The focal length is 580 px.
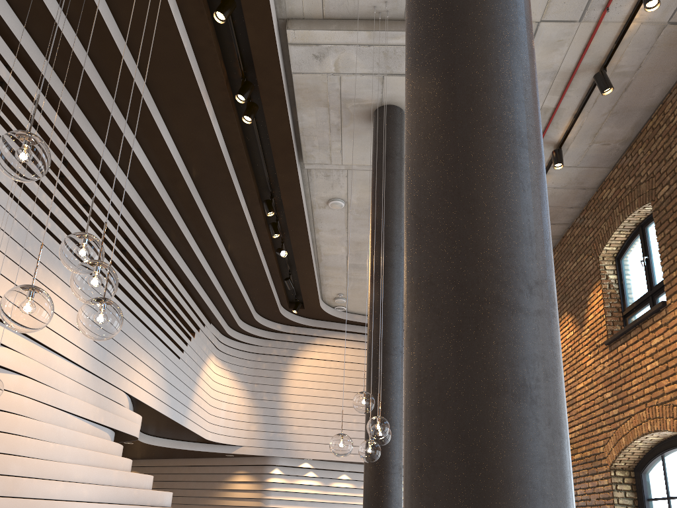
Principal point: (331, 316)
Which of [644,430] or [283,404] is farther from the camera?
[283,404]

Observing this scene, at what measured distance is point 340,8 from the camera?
5754 millimetres

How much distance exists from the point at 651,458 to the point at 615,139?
4.07 m

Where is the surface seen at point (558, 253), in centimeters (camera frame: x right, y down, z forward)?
(396, -111, 1019)

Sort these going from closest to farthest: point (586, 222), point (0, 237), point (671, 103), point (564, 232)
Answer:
1. point (0, 237)
2. point (671, 103)
3. point (586, 222)
4. point (564, 232)

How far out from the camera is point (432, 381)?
4.25ft

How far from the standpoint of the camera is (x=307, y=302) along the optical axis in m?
13.0

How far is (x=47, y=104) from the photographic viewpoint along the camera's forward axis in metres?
5.80

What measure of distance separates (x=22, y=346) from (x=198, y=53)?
11.4 feet

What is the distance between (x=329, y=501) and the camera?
13.9 meters

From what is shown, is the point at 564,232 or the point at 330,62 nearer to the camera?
the point at 330,62

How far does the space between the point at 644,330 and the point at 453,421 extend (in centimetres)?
677

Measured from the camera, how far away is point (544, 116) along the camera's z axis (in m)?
7.10

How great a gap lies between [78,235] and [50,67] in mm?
4313

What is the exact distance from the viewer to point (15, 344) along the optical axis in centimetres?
531

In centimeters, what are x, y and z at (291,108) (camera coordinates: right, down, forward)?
(-49, -257, 719)

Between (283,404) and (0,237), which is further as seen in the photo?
(283,404)

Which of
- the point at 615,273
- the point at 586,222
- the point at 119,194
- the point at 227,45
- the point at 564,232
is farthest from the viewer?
the point at 564,232

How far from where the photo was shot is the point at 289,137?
742cm

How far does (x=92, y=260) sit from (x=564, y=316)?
8.96m

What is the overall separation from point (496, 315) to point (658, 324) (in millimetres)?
6409

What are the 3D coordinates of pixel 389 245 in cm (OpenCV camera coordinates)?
(62, -76, 623)

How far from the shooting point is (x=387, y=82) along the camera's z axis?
6.49 metres
